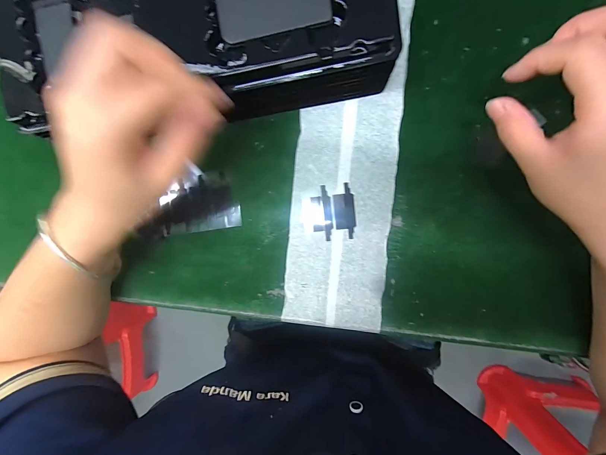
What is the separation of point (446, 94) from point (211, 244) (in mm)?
253

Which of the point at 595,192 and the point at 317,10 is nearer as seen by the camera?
the point at 595,192

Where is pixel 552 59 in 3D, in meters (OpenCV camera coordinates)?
(0.136, -0.091, 0.149)

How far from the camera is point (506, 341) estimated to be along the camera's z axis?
0.245 meters

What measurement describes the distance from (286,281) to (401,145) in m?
0.162

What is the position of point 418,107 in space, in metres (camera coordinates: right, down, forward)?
(0.100, -0.104, 0.238)

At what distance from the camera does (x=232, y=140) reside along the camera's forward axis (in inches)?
10.21

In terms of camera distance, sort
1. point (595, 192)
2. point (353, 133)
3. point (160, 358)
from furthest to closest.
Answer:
1. point (160, 358)
2. point (353, 133)
3. point (595, 192)

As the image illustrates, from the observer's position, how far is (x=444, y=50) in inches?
9.21

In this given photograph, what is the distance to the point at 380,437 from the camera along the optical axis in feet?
0.707

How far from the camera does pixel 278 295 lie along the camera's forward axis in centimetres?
26.4

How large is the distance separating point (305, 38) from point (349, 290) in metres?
0.203

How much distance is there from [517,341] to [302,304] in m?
0.195

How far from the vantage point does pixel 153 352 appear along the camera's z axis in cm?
103.3

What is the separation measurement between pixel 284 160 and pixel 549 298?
0.260 meters

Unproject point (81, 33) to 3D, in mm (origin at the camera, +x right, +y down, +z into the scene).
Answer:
(-104, -91, 129)

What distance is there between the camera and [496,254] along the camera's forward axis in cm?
24.0

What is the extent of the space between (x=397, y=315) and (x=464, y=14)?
0.874 ft

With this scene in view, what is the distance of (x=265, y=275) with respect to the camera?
26.3 centimetres

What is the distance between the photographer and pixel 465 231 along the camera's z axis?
242mm

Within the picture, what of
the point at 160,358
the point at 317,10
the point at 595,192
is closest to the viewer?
the point at 595,192

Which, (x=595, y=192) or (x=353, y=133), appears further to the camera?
(x=353, y=133)
